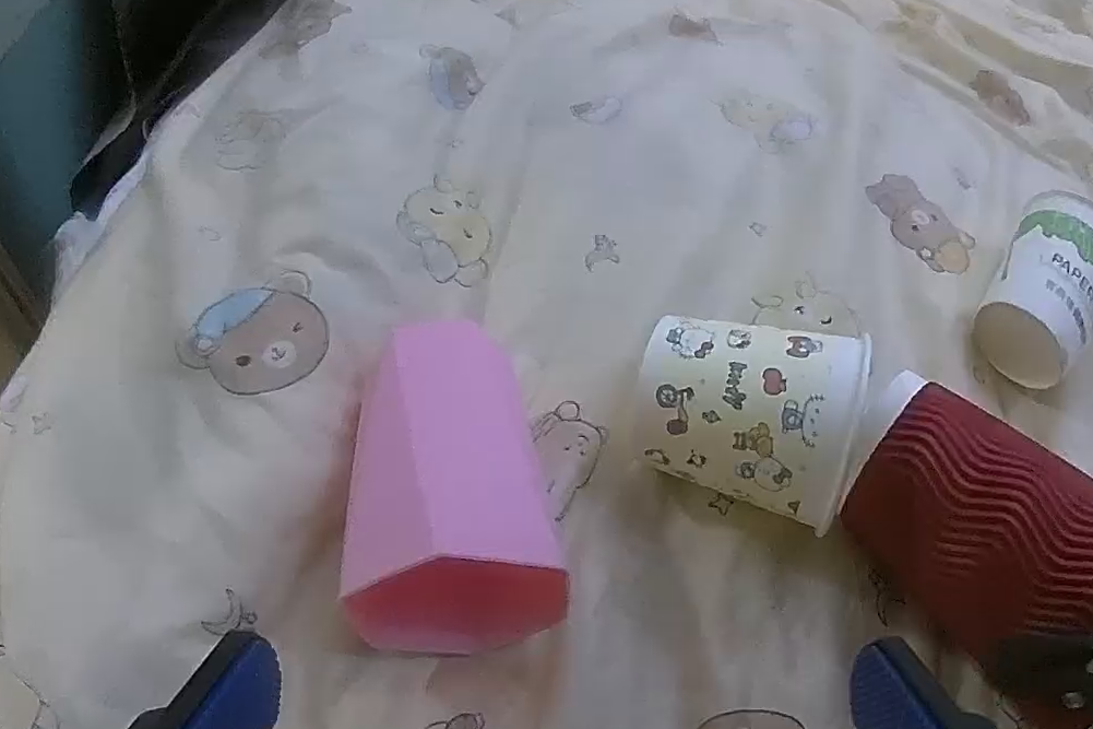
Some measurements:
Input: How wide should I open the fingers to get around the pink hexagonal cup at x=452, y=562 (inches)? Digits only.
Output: 2
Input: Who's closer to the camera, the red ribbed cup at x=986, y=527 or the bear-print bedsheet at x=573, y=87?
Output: red ribbed cup
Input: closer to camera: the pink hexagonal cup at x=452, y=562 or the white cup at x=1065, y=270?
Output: pink hexagonal cup
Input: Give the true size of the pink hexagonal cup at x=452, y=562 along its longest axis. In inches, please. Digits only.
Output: 4
